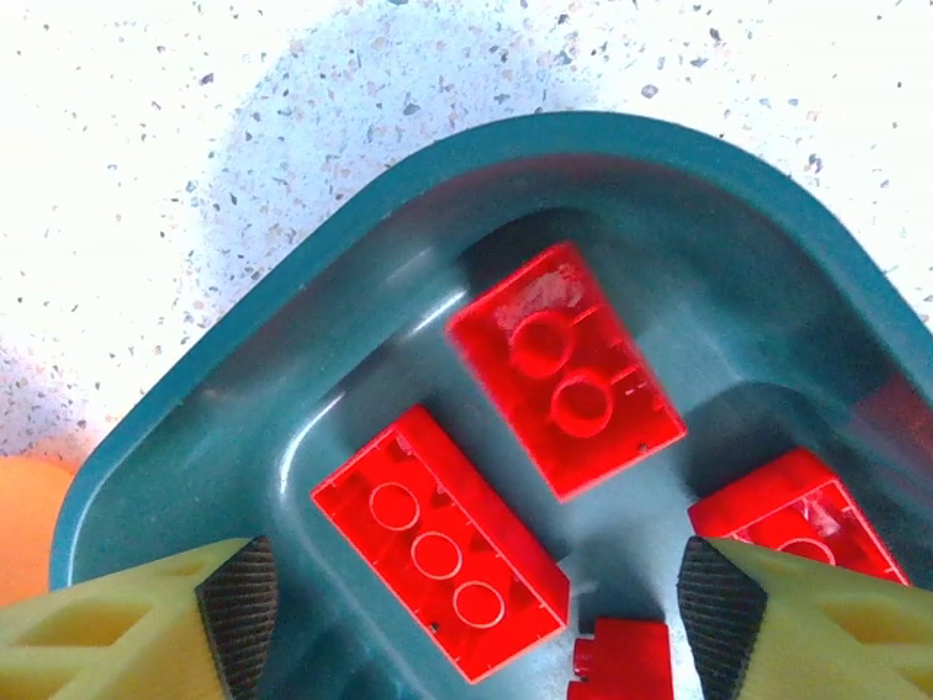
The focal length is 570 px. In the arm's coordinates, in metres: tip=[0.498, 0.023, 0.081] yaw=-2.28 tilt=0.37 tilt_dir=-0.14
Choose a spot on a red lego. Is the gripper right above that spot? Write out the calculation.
Red lego: at (413, 506)
Going straight down, the gripper lands at: (523, 451)
Gap right in the picture: about -0.023 m
Gap up in the picture: about -0.008 m
Picture right, in the arm's axes = (cos(yaw), sin(yaw)) = (cos(-2.28), sin(-2.28)) = (-0.651, -0.759)
Picture up, in the arm's axes = (-sin(yaw), cos(yaw)) = (0.759, -0.651)
Move = gap right * picture right + gap up * picture up = -0.023 * (-0.651, -0.759) + (-0.008) * (0.759, -0.651) = (0.009, 0.023) m
Goal = tip + move = (0.498, 0.023) + (0.009, 0.023) = (0.507, 0.046) m
Length of the move = sqrt(0.009^2 + 0.023^2) = 0.025 m
Lined up (within 0.02 m)? 0.025 >= 0.02, so no
